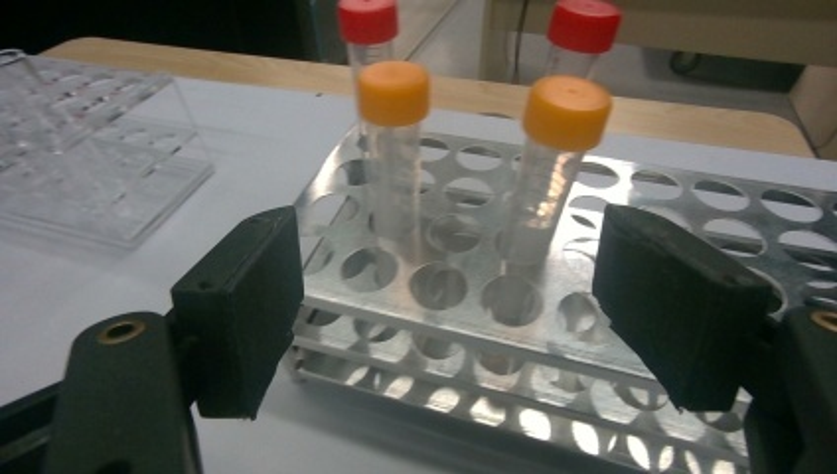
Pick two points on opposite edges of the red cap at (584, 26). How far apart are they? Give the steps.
Actual size ~ 2.0 cm
Edge pixels: (549, 26), (616, 26)
Size in the image = 616 - 549 = 67 px
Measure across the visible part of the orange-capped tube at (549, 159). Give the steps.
Actual size ~ 6.0 cm
Edge pixels: (516, 261), (577, 77)
Size in the image = sqrt((577 - 516)**2 + (261 - 77)**2) = 194 px
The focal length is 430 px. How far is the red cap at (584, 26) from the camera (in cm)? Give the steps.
Distance = focal length * actual size / size in the image = 430 * 2.0 / 67 = 12.8 cm
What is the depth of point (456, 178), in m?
0.174
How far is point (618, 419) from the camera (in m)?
0.134
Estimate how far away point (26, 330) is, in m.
0.215
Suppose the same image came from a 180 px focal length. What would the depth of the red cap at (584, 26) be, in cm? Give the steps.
Distance = focal length * actual size / size in the image = 180 * 2.0 / 67 = 5.4 cm
